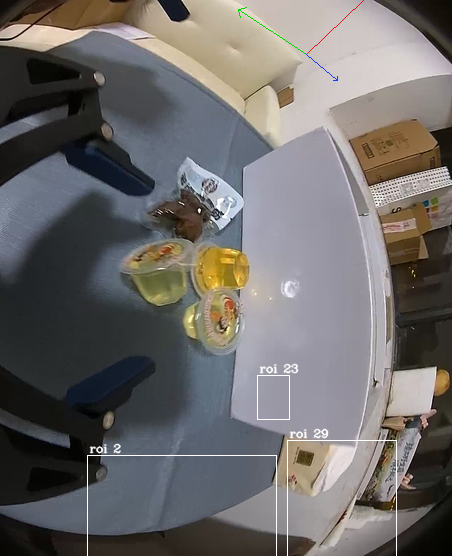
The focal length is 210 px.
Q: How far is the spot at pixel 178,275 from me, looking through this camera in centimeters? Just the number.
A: 12.2
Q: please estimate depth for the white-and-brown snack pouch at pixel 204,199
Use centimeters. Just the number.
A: 18.0
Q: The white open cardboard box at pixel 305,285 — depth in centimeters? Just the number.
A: 14.9
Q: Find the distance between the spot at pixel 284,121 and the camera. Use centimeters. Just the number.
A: 76.2
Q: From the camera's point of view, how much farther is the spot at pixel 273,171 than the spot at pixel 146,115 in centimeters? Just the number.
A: 4.2
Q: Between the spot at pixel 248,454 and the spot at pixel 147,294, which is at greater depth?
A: spot at pixel 248,454
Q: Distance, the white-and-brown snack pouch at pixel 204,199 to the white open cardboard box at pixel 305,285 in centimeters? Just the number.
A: 11.1
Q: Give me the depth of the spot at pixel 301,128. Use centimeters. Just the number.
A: 65.5
